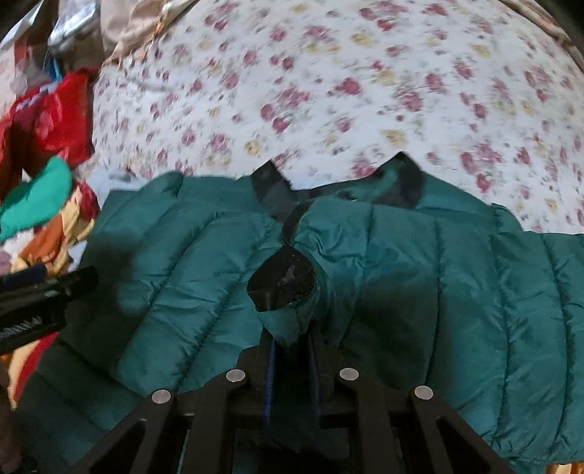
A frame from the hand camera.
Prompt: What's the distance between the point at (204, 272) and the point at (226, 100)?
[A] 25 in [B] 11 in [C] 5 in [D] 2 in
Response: B

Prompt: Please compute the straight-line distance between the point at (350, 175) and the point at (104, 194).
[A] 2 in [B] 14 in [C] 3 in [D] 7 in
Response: B

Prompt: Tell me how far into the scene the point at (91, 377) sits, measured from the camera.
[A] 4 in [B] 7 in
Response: A

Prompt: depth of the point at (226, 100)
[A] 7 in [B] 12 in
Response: B

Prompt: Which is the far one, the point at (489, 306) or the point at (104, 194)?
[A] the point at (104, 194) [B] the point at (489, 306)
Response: A

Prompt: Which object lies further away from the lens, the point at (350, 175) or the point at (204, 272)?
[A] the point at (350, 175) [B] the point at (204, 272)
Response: A

